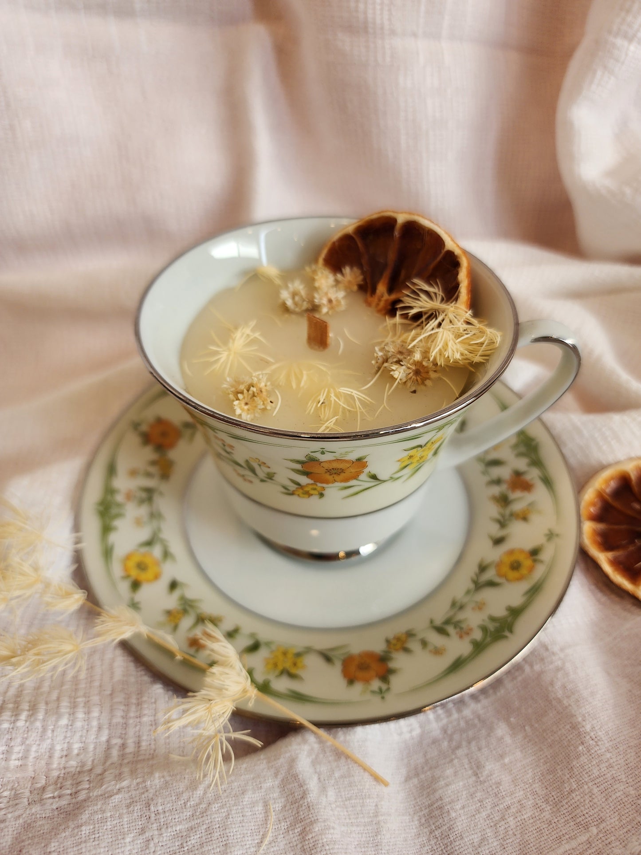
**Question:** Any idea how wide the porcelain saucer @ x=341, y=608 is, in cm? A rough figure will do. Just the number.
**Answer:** 13

